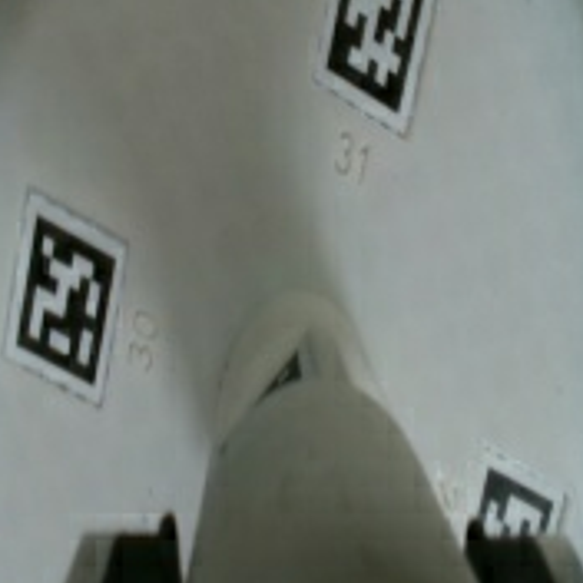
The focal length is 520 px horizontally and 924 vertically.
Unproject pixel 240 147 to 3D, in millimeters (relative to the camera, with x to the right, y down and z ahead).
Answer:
(-13, -21, 132)

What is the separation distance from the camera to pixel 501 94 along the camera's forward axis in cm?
13.6

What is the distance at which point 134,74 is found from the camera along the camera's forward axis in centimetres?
12.8

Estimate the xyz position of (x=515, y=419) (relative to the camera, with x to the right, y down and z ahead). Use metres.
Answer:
(0.062, 0.020, 0.145)

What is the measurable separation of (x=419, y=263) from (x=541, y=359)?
0.123 feet

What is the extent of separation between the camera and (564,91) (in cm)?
13.7

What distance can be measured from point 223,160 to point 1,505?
7.7 cm

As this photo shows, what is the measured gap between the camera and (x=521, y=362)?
0.144 metres

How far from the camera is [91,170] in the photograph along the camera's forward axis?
130mm

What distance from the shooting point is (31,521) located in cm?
13.7

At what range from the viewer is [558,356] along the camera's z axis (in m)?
0.144

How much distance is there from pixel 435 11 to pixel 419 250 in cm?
3.4

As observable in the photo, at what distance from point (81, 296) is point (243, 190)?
44 millimetres

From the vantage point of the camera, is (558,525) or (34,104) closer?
(34,104)

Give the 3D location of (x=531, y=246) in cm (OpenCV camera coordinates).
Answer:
(6.4, -0.7, 14.1)

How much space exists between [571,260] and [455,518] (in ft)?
0.164

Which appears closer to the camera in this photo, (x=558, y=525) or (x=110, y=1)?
(x=110, y=1)

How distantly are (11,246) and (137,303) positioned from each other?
0.031 meters

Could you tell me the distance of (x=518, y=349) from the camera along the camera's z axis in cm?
14.3

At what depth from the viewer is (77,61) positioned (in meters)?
0.127
